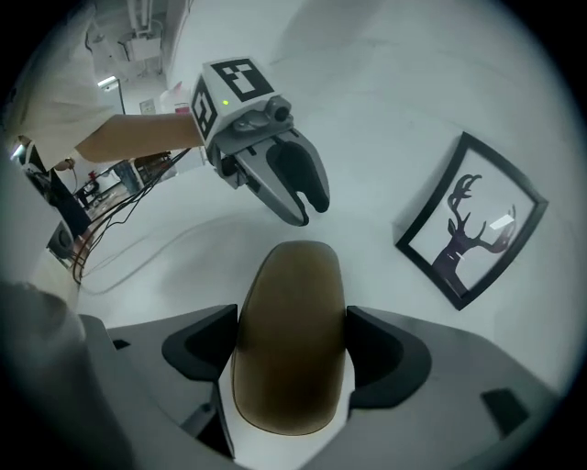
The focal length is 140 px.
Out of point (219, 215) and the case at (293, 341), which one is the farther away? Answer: point (219, 215)
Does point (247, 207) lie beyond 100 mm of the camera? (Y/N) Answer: Y
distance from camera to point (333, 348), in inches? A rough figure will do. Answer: 3 in
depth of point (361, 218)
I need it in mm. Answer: 251 mm
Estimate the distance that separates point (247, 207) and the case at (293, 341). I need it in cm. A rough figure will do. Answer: 25 cm
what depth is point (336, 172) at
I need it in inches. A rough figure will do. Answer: 11 in
